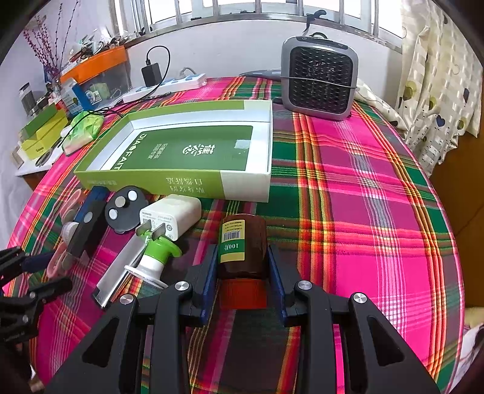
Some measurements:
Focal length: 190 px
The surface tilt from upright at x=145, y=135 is 89 deg.
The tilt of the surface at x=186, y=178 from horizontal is 90 deg.
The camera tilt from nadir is 40 deg.
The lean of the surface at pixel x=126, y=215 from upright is 61 deg.
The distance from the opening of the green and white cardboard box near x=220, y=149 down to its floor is 32 millimeters.
